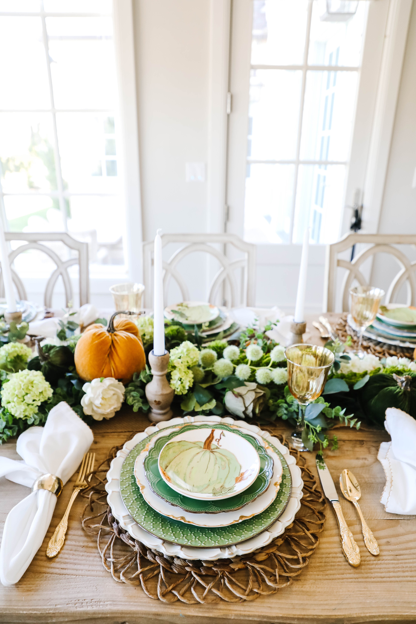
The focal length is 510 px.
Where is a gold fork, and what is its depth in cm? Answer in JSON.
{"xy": [63, 521], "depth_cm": 85.1}
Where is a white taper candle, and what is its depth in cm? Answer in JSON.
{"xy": [159, 301], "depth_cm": 99.8}
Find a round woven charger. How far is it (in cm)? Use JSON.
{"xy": [204, 573], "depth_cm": 76.5}
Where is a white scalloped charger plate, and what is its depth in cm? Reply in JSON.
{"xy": [199, 551], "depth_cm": 77.5}
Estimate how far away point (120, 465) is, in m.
0.934
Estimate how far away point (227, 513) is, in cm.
82.5
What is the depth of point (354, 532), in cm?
85.1
